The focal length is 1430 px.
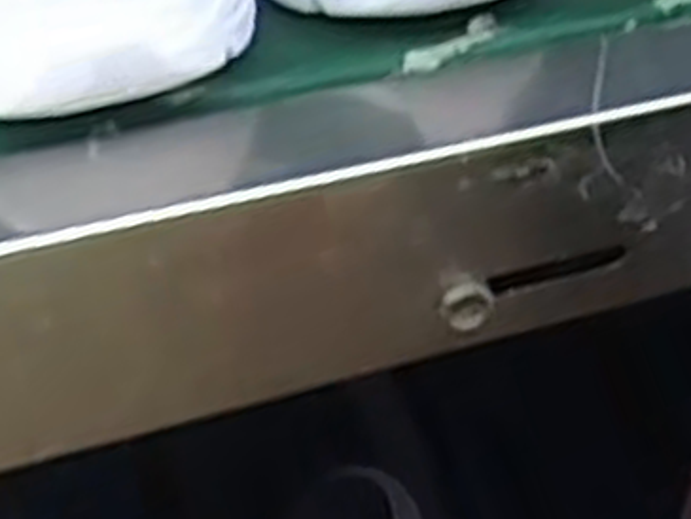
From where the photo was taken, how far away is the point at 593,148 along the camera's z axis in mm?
396

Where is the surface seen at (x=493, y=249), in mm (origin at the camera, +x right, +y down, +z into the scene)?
(43, -3, 414)

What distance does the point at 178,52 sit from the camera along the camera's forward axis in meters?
0.374

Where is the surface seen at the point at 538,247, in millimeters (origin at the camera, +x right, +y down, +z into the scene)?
(57, -4, 421)

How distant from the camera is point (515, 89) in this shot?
433mm

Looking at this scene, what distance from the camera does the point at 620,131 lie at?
0.393 meters

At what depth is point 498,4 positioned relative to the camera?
0.426 m

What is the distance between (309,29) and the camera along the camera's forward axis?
426 millimetres

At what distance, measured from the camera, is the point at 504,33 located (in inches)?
16.61

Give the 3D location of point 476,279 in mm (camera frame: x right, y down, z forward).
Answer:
(38, 6, 414)

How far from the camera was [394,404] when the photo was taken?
41.20 inches

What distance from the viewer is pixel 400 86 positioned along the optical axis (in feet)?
1.397
